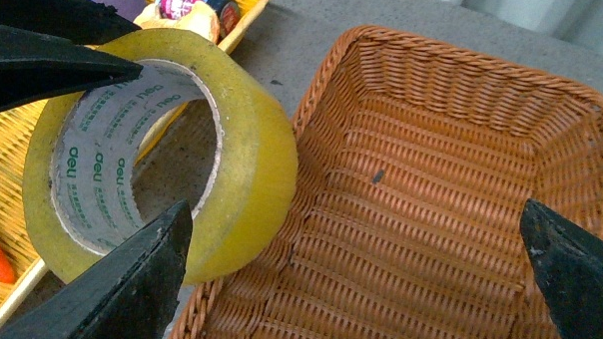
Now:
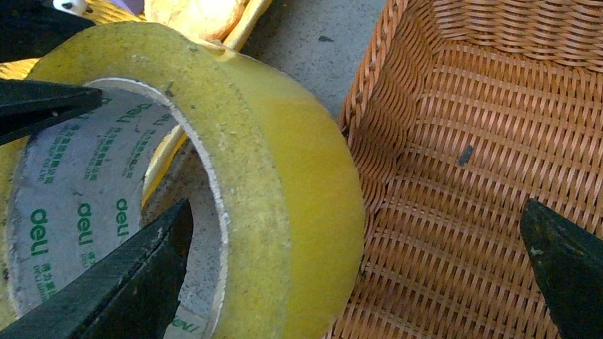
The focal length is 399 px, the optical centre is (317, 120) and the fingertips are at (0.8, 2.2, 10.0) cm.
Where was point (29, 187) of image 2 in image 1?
[73, 130]
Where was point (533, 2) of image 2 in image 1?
[431, 68]
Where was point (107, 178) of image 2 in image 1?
[116, 139]
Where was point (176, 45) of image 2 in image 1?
[200, 42]
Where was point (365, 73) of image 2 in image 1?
[306, 105]
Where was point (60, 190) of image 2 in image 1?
[89, 138]
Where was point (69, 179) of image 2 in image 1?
[95, 132]
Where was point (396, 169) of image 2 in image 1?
[324, 184]
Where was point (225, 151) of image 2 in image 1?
[225, 98]
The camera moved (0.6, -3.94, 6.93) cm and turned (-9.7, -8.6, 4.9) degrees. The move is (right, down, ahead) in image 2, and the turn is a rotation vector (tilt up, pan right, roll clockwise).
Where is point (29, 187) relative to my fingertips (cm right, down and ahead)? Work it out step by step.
Match in image 1: (73, 130)
Lens distortion: small
Corrected for the turn = (73, 130) rotated by (9.7, 8.6, -4.9) degrees = (147, 81)
Shift in x = 147 - 29 = 118 px
Pixels from centre = 147 - 317 = -170 px
Depth = (focal length * move right - pixels from centre * move ahead) / shift = (399 * 0.6 - (-170) * 6.93) / 118 = (239.4 - (-1178.1)) / 118 = 1417.5 / 118 = 12.0 cm
Right of the camera = (x - centre x) * depth / focal length = (29 - 317) * 12.0 / 399 = -8.7 cm
Down from the camera = (y - centre y) * depth / focal length = (187 - 120) * 12.0 / 399 = 2.0 cm
From the fingertips = (right, down, depth) - fingertips = (-8.7, 2.0, 12.0) - (0.8, 2.2, 10.0) = (-9.5, -0.2, 2.0) cm
Would closing now pinch that exact spot? no
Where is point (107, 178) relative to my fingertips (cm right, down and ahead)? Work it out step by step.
Match in image 1: (116, 139)
Lens distortion: small
Corrected for the turn = (116, 139) rotated by (9.7, 8.6, -4.9) degrees = (185, 86)
Shift in y = 86 - 178 = -92 px
Pixels from centre = 86 - 120 = -34 px
Depth = (focal length * move down - pixels from centre * move ahead) / shift = (399 * (-3.94) - (-34) * 6.93) / (-92) = (-1572.06 - (-235.62)) / (-92) = -1336.44 / (-92) = 14.5 cm
Right of the camera = (x - centre x) * depth / focal length = (107 - 317) * 14.5 / 399 = -7.6 cm
Down from the camera = (y - centre y) * depth / focal length = (178 - 120) * 14.5 / 399 = 2.1 cm
From the fingertips = (right, down, depth) - fingertips = (-7.6, 2.1, 14.5) - (0.8, 2.2, 10.0) = (-8.4, -0.1, 4.5) cm
Would closing now pinch that exact spot? no
